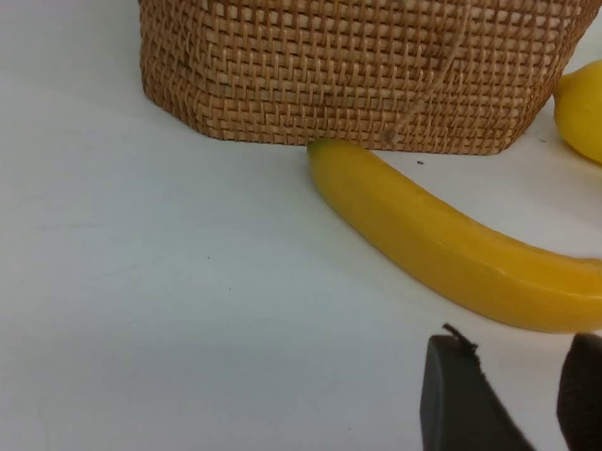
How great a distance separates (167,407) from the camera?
0.662 feet

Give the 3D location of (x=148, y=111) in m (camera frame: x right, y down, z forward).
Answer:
(-0.088, -0.067, 0.330)

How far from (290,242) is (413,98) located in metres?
0.11

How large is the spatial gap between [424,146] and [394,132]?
2.7 cm

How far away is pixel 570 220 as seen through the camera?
348mm

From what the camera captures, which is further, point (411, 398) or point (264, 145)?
point (264, 145)

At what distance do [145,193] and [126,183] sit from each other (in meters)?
0.01

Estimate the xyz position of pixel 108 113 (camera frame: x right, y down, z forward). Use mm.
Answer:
(-109, -63, 320)

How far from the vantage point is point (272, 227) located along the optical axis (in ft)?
0.93

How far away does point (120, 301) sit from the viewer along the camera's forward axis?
0.23 metres

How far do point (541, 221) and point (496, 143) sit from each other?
2.15 inches

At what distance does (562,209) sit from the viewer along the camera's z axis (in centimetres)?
35.5

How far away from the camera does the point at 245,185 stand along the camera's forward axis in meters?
0.30

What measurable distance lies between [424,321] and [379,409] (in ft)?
0.18

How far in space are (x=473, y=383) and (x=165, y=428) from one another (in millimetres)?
135

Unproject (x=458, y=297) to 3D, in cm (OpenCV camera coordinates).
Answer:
(7.3, 3.3, 26.2)

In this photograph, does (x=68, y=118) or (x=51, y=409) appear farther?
(x=68, y=118)

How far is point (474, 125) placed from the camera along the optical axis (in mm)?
331

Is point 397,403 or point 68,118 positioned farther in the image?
point 68,118

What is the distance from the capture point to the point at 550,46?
0.964ft

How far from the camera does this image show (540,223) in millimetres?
339
